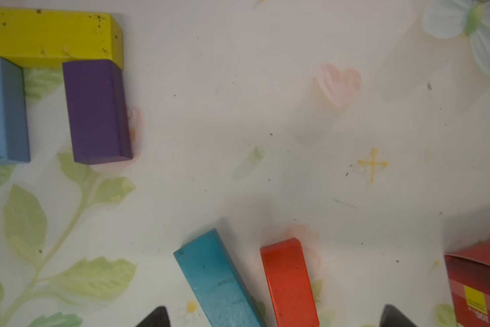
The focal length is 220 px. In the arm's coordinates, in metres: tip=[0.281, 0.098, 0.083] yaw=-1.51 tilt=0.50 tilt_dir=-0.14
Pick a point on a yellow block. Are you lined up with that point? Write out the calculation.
Yellow block: at (41, 38)
Going straight down, the gripper lands at: (266, 265)
Error right in the picture ≈ -0.144 m
Error up in the picture ≈ 0.138 m
Picture right, in the arm's axes = (cos(yaw), sin(yaw)) = (cos(-1.51), sin(-1.51)) = (0.061, -0.998)
Picture up, in the arm's axes = (-sin(yaw), cos(yaw)) = (0.998, 0.061)
Move = error right × picture right + error up × picture up = -0.144 × (0.061, -0.998) + 0.138 × (0.998, 0.061) = (0.129, 0.152) m
Goal = tip + move = (0.281, 0.098) + (0.129, 0.152) = (0.410, 0.250) m
Distance to move = √(0.129² + 0.152²) = 0.199 m
Lined up (within 0.02 m)? 0.199 ≥ 0.02, so no
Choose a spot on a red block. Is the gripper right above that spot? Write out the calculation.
Red block: at (283, 257)
Going straight down, the gripper lands at: (266, 265)
Error right in the picture ≈ 0.012 m
Error up in the picture ≈ 0.005 m
Picture right, in the arm's axes = (cos(yaw), sin(yaw)) = (cos(-1.51), sin(-1.51)) = (0.061, -0.998)
Picture up, in the arm's axes = (-sin(yaw), cos(yaw)) = (0.998, 0.061)
Move = error right × picture right + error up × picture up = 0.012 × (0.061, -0.998) + 0.005 × (0.998, 0.061) = (0.006, -0.012) m
Goal = tip + move = (0.281, 0.098) + (0.006, -0.012) = (0.287, 0.086) m
Distance to move = √(0.006² + (-0.012)²) = 0.013 m
Lined up (within 0.02 m)? 0.013 < 0.02, so yes
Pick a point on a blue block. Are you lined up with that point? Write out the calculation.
Blue block: at (204, 260)
Going straight down, the gripper lands at: (266, 265)
Error right in the picture ≈ -0.043 m
Error up in the picture ≈ 0.006 m
Picture right, in the arm's axes = (cos(yaw), sin(yaw)) = (cos(-1.51), sin(-1.51)) = (0.061, -0.998)
Picture up, in the arm's axes = (-sin(yaw), cos(yaw)) = (0.998, 0.061)
Move = error right × picture right + error up × picture up = -0.043 × (0.061, -0.998) + 0.006 × (0.998, 0.061) = (0.003, 0.043) m
Goal = tip + move = (0.281, 0.098) + (0.003, 0.043) = (0.284, 0.141) m
Distance to move = √(0.003² + 0.043²) = 0.043 m
Lined up (within 0.02 m)? 0.043 ≥ 0.02, so no
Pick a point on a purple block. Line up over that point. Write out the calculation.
Purple block: at (94, 85)
Going straight down, the gripper lands at: (266, 265)
Error right in the picture ≈ -0.112 m
Error up in the picture ≈ 0.112 m
Picture right, in the arm's axes = (cos(yaw), sin(yaw)) = (cos(-1.51), sin(-1.51)) = (0.061, -0.998)
Picture up, in the arm's axes = (-sin(yaw), cos(yaw)) = (0.998, 0.061)
Move = error right × picture right + error up × picture up = -0.112 × (0.061, -0.998) + 0.112 × (0.998, 0.061) = (0.105, 0.119) m
Goal = tip + move = (0.281, 0.098) + (0.105, 0.119) = (0.386, 0.217) m
Distance to move = √(0.105² + 0.119²) = 0.159 m
Lined up before moving (within 0.02 m)? 0.159 ≥ 0.02, so no
